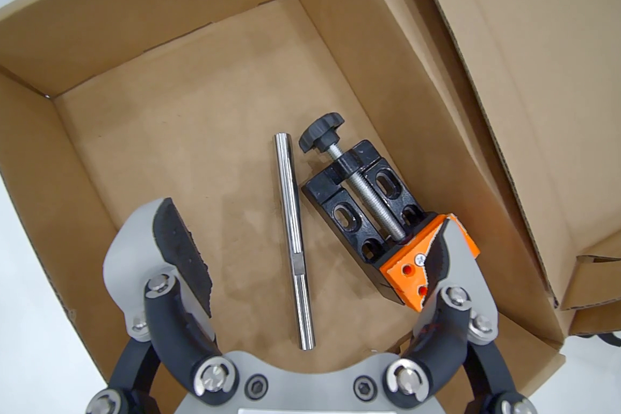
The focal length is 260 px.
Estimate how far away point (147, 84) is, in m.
0.182
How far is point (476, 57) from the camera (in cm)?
13.8
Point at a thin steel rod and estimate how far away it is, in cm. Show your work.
Pixel: (293, 235)
Endpoints: (282, 133), (309, 350)
Apparent size = √((309 - 282)² + (350 - 133)²) = 219 px
Actual size ≈ 15.2 cm
Depth = focal length × actual size / apparent size = 260 × 15.2 / 219 = 18.0 cm
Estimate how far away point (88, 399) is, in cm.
15.9
